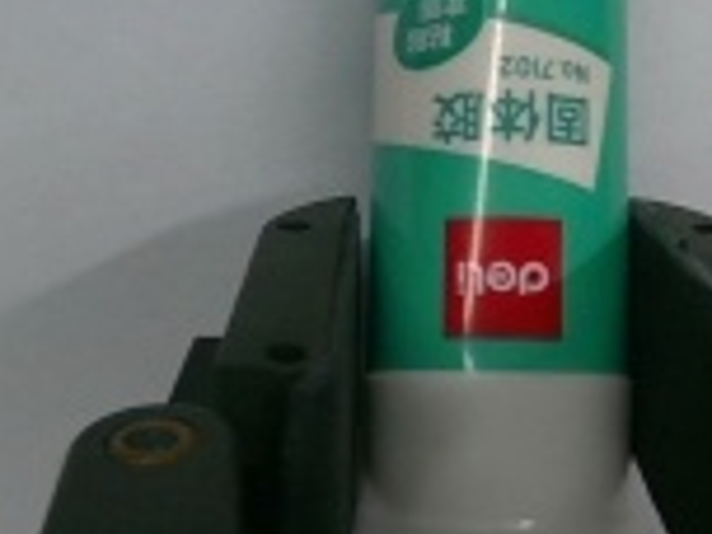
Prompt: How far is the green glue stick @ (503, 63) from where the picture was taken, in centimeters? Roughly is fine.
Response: 8 centimeters

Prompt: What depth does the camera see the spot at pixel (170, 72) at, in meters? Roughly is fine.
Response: 0.11 meters

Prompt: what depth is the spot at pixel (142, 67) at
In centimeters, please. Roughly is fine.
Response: 11 centimeters

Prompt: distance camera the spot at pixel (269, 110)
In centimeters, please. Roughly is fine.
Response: 11 centimeters

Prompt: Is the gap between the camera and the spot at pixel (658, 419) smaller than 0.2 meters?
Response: Yes

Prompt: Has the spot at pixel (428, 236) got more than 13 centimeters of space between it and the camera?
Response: No

